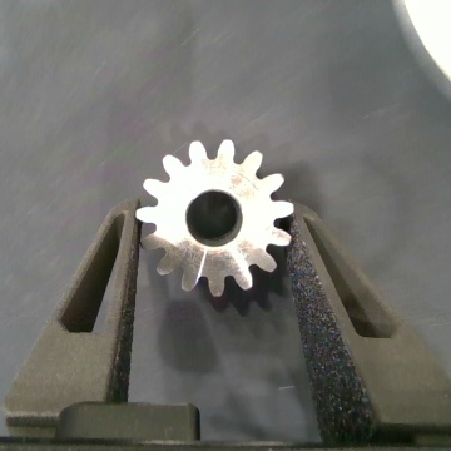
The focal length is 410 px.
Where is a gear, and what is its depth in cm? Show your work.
Position in the image: (228, 194)
Edge pixels: (197, 142), (229, 275)
Apparent span = sqrt((229 - 197)**2 + (275 - 142)**2) = 137 px
Real span ~ 3.8 cm
Depth = focal length * real span / apparent span = 410 * 3.8 / 137 = 11.4 cm
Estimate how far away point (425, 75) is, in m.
0.135
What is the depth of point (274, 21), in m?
0.137
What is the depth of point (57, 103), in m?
0.143
